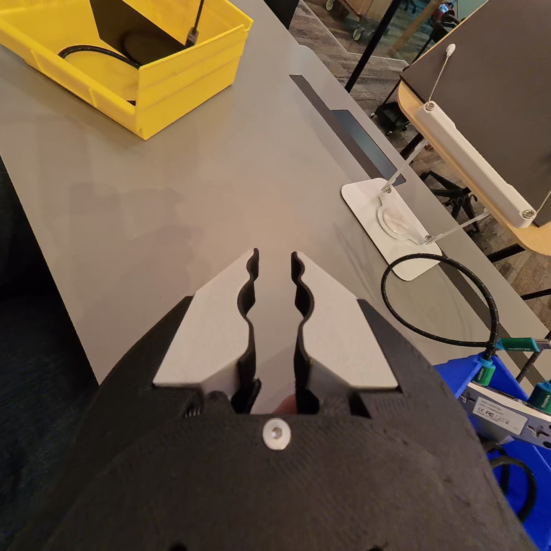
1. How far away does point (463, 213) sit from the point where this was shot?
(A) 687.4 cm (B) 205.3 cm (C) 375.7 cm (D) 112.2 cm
B
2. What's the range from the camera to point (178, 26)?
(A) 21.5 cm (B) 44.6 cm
B
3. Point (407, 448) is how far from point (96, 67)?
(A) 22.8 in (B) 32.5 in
A
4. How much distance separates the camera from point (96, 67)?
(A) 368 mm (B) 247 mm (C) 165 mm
A
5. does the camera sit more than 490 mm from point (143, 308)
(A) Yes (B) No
B
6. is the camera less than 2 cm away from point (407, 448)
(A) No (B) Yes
A
